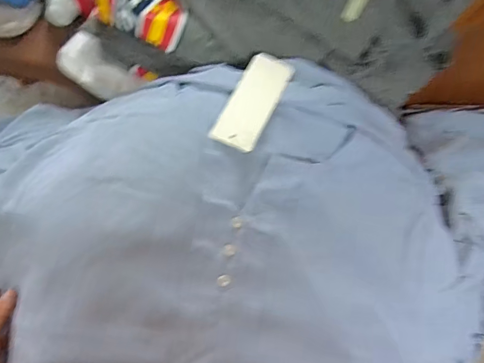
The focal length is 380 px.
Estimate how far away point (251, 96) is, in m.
0.40
